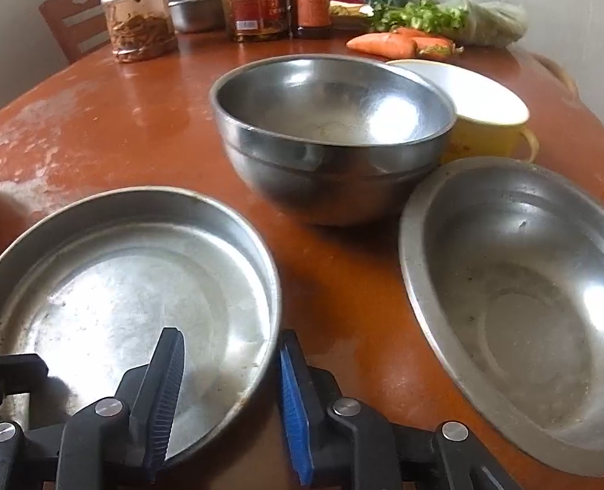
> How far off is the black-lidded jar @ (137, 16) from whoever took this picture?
37.5 centimeters
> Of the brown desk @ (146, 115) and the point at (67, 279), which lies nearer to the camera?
the point at (67, 279)
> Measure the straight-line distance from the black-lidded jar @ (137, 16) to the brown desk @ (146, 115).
23.0 centimeters
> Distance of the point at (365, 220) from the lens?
15.5 centimeters
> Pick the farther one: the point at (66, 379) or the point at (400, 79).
the point at (400, 79)
